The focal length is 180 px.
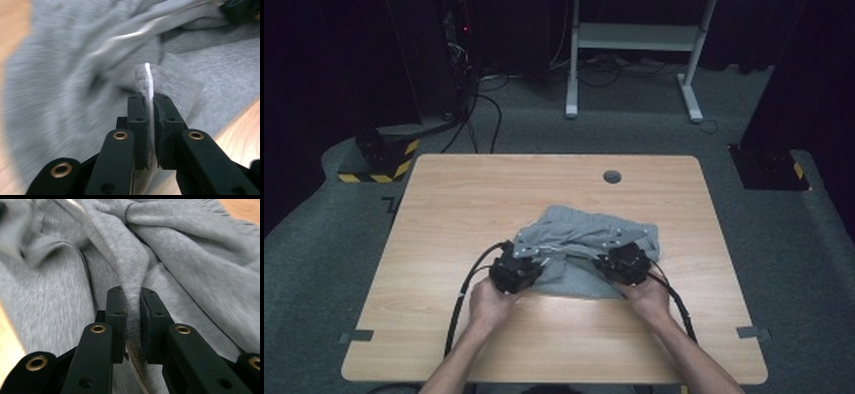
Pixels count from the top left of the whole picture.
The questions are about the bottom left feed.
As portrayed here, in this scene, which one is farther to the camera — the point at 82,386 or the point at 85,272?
the point at 85,272

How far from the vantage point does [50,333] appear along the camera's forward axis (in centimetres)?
10.6

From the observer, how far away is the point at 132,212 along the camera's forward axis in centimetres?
17.9

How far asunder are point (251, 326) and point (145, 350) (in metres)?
0.07

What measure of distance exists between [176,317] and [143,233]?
0.296 ft

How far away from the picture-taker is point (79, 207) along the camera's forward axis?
16.0 centimetres

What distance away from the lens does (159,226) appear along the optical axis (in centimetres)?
17.0

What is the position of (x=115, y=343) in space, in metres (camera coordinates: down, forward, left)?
(0.020, 0.077, 0.006)

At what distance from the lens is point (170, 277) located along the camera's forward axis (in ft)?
0.49

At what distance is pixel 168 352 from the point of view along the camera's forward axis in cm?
7.5

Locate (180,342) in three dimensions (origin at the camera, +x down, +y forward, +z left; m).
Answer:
(0.017, 0.066, -0.018)

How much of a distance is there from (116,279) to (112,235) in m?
0.04

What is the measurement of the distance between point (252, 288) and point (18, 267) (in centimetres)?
17.8

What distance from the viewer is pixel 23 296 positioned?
0.410ft

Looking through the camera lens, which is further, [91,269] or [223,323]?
[91,269]

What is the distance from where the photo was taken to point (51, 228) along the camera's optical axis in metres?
0.16

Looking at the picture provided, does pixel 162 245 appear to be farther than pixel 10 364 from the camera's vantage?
Yes
